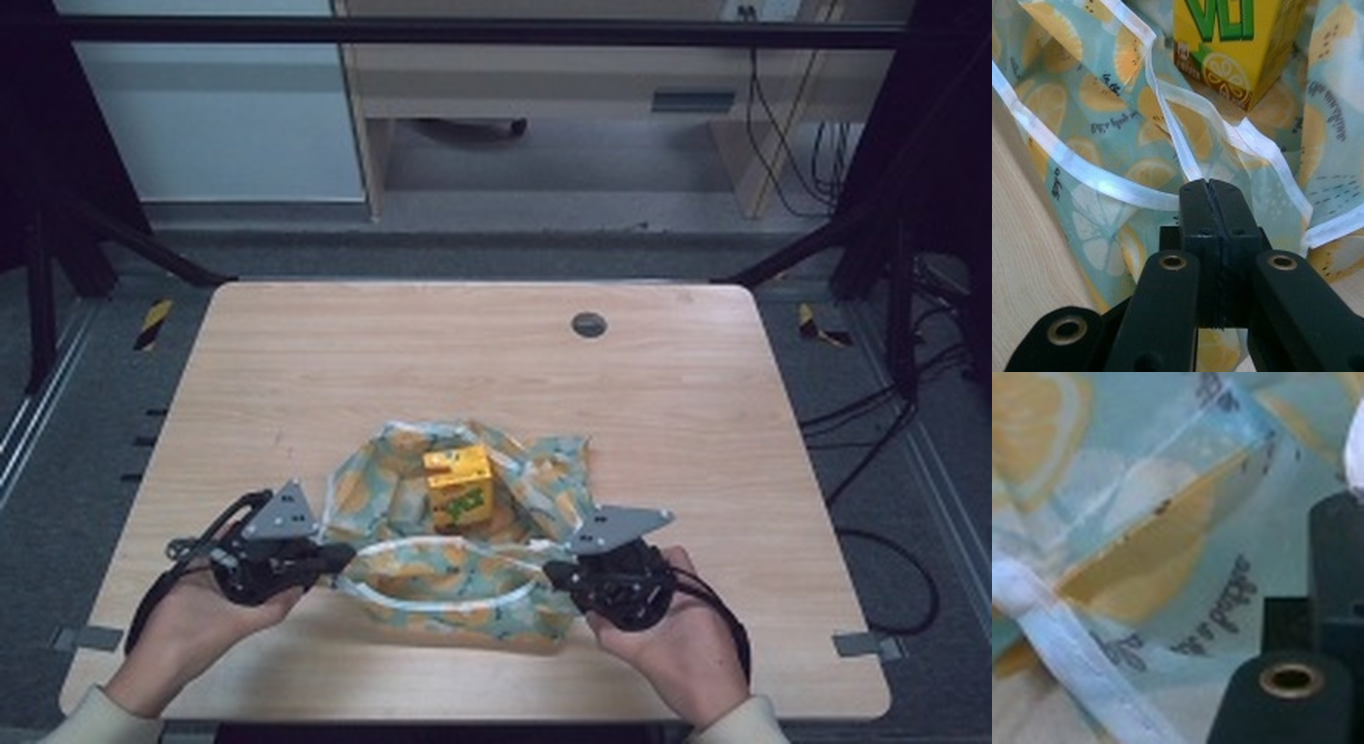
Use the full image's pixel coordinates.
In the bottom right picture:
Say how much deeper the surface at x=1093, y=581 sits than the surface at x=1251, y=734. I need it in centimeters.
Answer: 9.9
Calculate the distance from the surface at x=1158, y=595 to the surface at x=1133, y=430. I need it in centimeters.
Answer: 3.9
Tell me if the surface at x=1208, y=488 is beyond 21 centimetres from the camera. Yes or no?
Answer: no
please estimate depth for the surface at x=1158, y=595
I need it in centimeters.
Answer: 16.8
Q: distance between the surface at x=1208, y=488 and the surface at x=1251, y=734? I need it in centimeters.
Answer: 10.8
